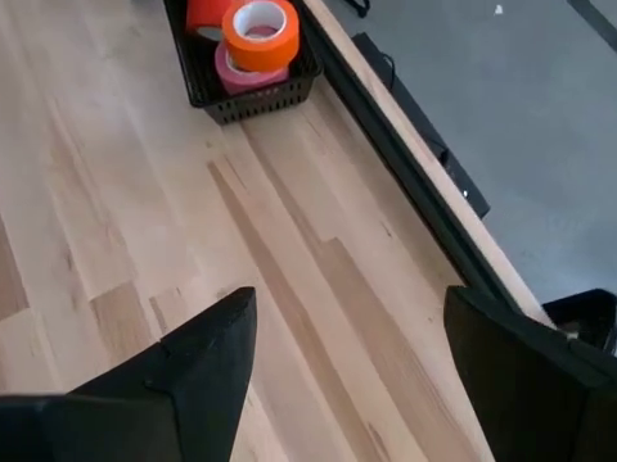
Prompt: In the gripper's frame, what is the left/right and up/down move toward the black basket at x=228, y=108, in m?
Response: 0.087 m to the left, 0.029 m up.

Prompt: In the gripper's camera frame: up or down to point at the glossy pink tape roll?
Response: Up.

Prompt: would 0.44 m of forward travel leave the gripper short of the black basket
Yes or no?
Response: No.

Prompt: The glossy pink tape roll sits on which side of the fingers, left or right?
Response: Left.

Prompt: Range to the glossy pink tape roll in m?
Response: 0.343 m.

